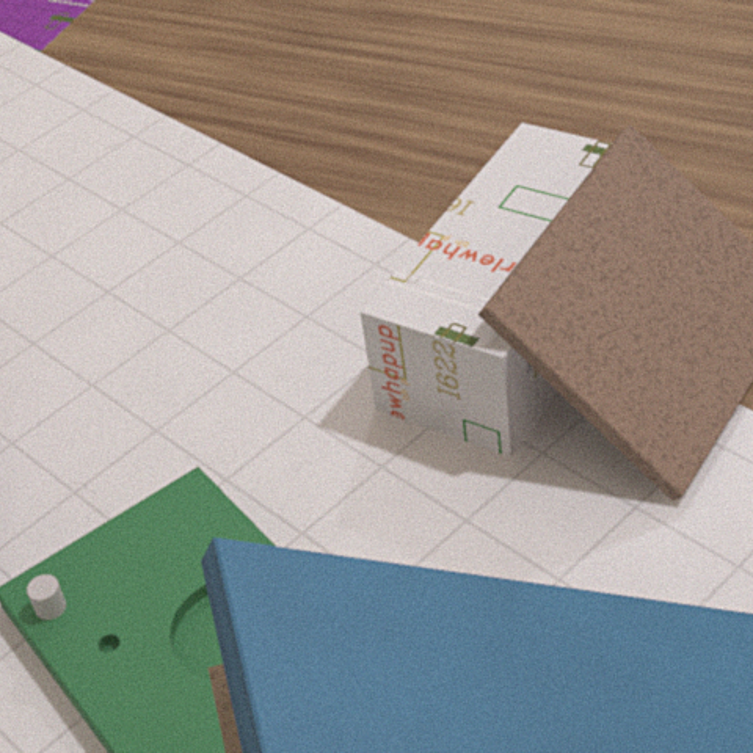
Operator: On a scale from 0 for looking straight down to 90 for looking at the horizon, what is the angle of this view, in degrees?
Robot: About 46°
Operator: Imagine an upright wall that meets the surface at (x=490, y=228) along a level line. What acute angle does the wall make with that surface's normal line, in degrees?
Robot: About 0°
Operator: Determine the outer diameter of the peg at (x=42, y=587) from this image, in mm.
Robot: About 9 millimetres
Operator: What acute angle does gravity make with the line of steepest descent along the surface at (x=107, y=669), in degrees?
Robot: About 90°
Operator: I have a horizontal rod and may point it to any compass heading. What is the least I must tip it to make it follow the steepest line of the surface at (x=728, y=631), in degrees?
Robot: About 32°
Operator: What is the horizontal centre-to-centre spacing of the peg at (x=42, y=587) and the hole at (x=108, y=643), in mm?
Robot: About 23 millimetres
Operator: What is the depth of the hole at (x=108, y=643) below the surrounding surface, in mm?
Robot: About 4 millimetres
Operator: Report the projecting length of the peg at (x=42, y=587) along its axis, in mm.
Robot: About 9 millimetres
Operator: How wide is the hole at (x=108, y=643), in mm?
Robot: About 6 millimetres
